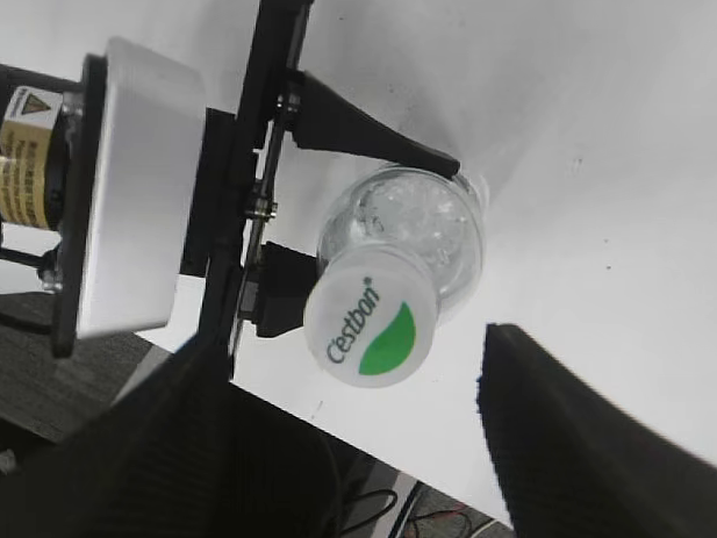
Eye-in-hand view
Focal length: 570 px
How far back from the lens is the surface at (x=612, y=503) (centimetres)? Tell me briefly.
Somewhere near 6.5cm.

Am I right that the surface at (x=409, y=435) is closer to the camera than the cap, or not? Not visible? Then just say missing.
no

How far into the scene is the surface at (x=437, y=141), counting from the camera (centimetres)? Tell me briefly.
About 29.0cm.

